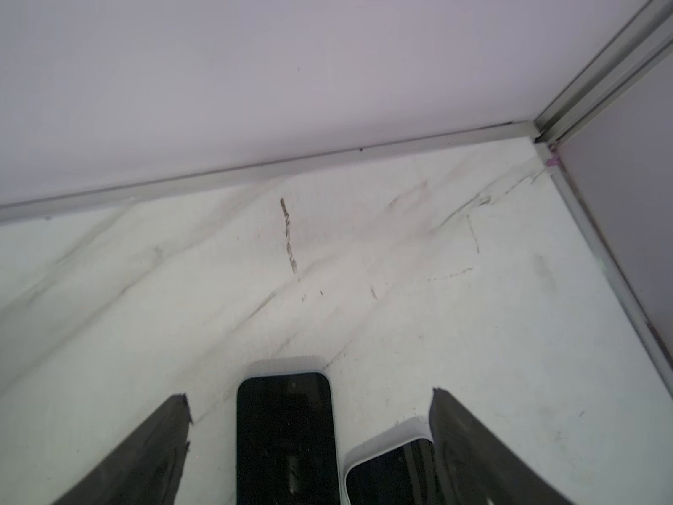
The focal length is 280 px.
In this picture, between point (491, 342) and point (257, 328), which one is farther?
point (491, 342)

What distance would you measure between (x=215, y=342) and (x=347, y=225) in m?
0.150

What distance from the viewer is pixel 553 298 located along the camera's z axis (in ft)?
0.898

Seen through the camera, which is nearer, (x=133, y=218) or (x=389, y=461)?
(x=389, y=461)

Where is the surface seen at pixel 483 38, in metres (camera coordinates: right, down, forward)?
(0.119, -0.164, 0.244)

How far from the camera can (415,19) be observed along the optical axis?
21.2 cm

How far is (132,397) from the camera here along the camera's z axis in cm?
20.1

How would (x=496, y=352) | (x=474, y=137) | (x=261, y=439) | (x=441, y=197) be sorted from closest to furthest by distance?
(x=261, y=439), (x=496, y=352), (x=441, y=197), (x=474, y=137)

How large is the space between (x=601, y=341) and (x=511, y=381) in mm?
90

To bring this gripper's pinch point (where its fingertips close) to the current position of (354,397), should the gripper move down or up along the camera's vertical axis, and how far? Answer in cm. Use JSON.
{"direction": "down", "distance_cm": 5.6}

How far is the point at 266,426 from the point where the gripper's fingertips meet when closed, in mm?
133

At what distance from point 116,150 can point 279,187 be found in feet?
0.493

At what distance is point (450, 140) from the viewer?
0.330 m

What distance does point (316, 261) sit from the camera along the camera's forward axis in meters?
0.255

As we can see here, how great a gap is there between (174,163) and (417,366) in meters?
0.284

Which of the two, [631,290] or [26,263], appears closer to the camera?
[26,263]

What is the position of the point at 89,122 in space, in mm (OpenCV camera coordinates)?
(-198, -97, 203)

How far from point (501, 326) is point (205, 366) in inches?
9.75

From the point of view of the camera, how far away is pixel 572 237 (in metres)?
0.297

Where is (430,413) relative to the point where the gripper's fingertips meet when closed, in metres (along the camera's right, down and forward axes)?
(0.041, 0.001, 0.005)

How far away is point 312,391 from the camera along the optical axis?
21.3 cm

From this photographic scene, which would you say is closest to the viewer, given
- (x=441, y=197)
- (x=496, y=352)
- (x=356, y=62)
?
(x=356, y=62)

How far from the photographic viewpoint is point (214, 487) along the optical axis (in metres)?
0.194

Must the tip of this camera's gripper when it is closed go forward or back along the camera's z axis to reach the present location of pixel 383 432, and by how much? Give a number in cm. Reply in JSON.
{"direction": "forward", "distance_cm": 12.5}

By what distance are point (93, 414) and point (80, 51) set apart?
0.776 feet

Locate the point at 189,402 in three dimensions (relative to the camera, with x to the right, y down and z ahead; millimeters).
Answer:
(-113, 107, 207)

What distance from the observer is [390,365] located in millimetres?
236
